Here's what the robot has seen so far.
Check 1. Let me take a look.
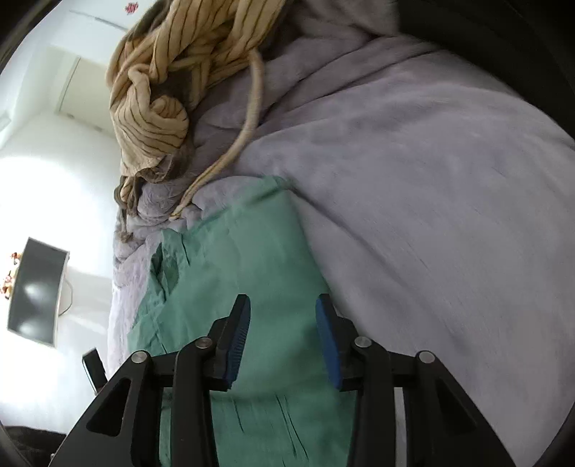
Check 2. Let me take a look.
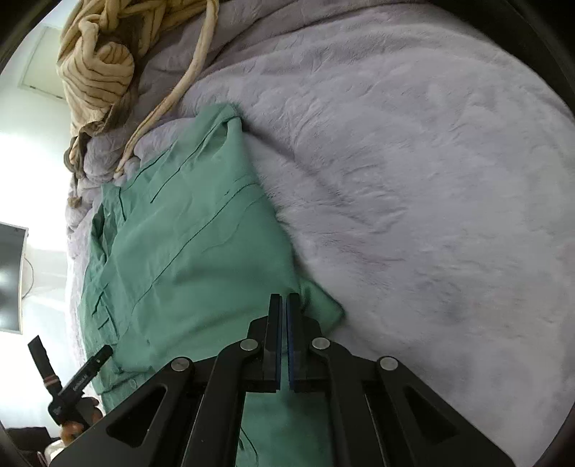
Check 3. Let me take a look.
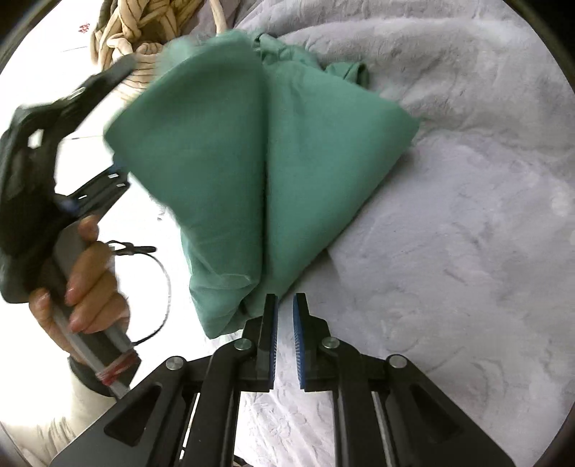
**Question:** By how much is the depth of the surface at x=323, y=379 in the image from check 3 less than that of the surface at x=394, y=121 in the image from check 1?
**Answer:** 113 mm

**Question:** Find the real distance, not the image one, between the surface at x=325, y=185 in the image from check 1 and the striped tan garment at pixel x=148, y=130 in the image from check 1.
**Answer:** roughly 269 mm

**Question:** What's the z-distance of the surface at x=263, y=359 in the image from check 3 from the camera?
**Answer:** roughly 70 mm

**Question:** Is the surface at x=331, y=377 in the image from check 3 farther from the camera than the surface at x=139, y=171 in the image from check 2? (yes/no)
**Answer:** no

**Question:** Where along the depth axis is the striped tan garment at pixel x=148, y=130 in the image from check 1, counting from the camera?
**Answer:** roughly 253 mm

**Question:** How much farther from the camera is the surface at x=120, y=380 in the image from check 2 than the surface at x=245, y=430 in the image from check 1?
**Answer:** 73 mm

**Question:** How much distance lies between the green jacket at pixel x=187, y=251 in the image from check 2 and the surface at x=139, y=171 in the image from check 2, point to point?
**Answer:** roughly 170 mm

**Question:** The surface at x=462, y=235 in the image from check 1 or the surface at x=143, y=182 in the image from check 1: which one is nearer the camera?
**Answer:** the surface at x=462, y=235 in the image from check 1

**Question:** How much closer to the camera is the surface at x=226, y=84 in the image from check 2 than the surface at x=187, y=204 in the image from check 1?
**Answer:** 186 mm

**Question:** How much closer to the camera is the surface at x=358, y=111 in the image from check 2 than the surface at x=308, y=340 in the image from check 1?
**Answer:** 24 mm

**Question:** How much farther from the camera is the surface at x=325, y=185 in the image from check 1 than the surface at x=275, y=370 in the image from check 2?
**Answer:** 128 mm

